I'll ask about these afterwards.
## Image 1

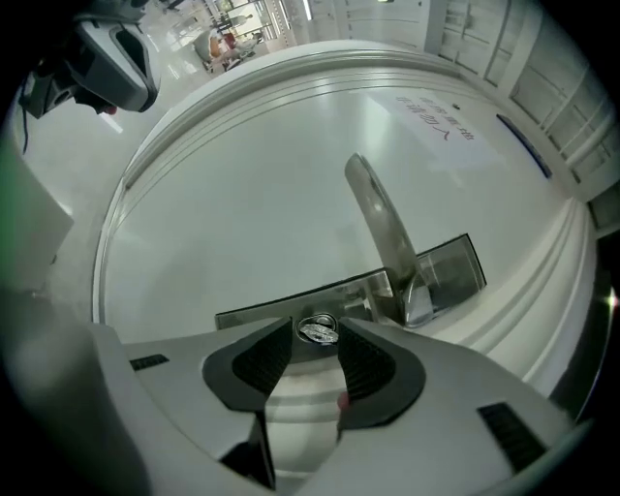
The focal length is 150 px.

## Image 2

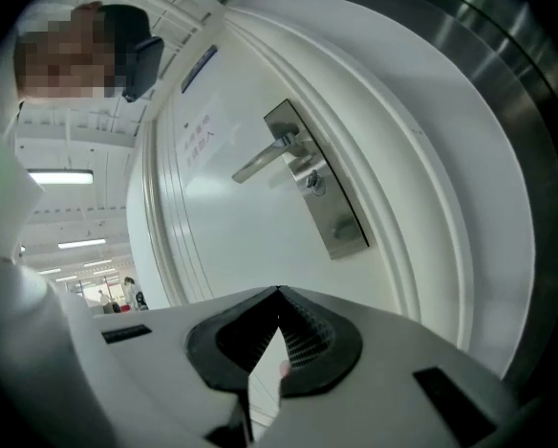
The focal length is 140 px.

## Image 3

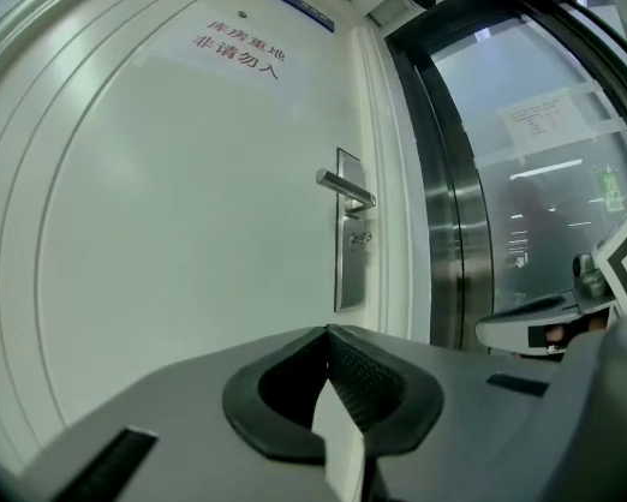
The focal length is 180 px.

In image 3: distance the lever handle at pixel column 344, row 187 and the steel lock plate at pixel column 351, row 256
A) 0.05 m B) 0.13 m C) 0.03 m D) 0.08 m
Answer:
B) 0.13 m
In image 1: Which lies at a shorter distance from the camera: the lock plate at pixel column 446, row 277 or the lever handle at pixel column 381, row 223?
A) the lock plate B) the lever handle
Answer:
B) the lever handle
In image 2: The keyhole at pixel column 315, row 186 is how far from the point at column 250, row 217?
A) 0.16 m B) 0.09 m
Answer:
A) 0.16 m
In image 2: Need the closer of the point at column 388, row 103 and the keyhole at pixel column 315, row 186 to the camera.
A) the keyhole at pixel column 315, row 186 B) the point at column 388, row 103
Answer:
B) the point at column 388, row 103
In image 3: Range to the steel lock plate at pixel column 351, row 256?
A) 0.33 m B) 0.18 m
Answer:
A) 0.33 m
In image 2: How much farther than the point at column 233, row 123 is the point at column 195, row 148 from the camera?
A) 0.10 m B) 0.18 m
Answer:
A) 0.10 m
